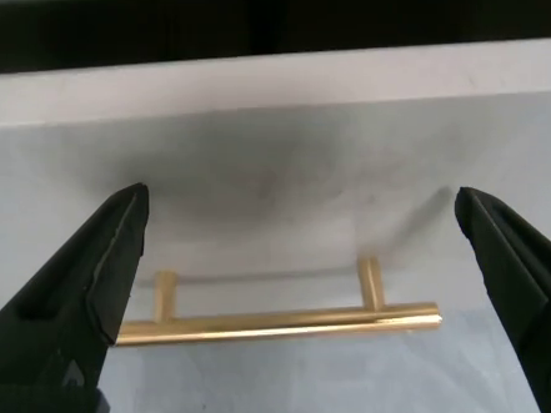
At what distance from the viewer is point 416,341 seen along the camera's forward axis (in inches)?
24.33

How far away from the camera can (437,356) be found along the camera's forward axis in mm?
607

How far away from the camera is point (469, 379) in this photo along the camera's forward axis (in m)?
0.590

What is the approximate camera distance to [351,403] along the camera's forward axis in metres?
0.585

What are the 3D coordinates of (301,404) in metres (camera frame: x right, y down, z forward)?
(0.037, 0.286, 0.588)

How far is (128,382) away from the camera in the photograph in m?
0.624

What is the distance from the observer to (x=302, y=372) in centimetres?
60.6

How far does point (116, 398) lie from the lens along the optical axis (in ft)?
2.014

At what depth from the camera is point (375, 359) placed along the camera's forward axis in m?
0.608

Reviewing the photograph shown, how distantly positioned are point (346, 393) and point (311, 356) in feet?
0.233

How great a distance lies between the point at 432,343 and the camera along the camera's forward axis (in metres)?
0.615

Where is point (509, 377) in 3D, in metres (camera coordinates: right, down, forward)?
(0.337, 0.248, 0.589)

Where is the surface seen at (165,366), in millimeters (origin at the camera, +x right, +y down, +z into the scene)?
(-171, 247, 633)
